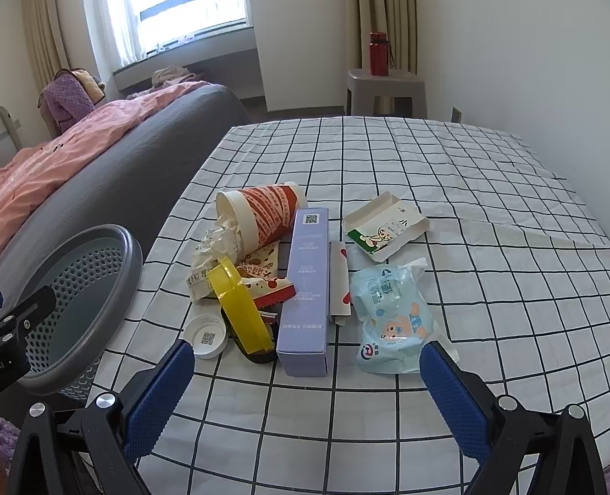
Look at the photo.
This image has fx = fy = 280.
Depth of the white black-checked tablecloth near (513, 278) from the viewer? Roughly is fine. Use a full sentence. In camera coordinates, the white black-checked tablecloth near (513, 278) has a depth of 24 cm.
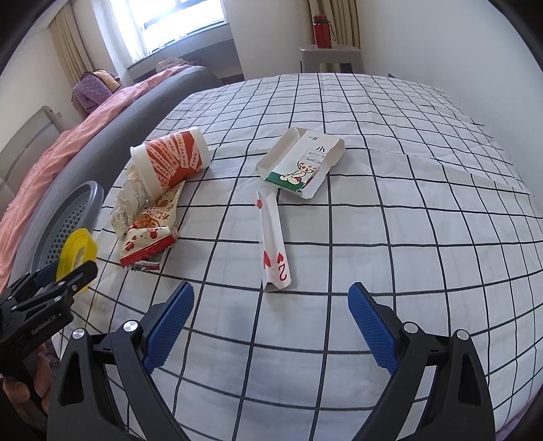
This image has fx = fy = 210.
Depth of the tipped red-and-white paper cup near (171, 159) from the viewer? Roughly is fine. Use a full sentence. In camera coordinates, the tipped red-and-white paper cup near (171, 159) has a depth of 19 cm.
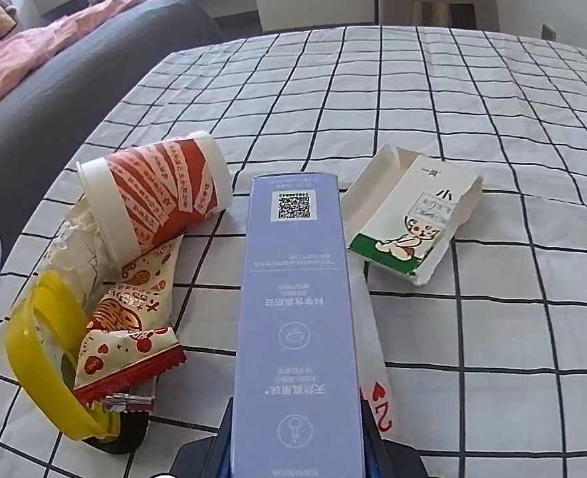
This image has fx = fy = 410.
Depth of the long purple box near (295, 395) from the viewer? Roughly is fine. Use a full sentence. In camera coordinates, the long purple box near (295, 395) has a depth of 9 cm.
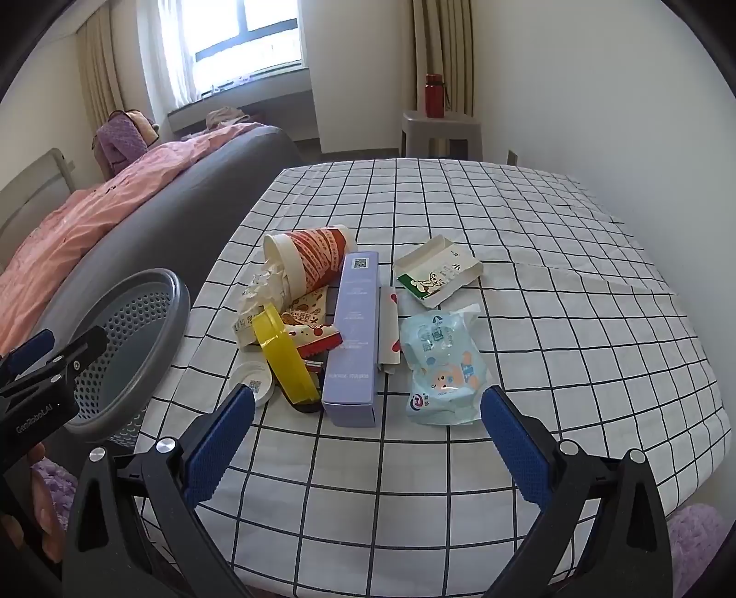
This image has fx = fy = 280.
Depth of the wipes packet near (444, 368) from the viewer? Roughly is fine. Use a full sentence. In camera coordinates, the wipes packet near (444, 368) has a depth of 19 cm.
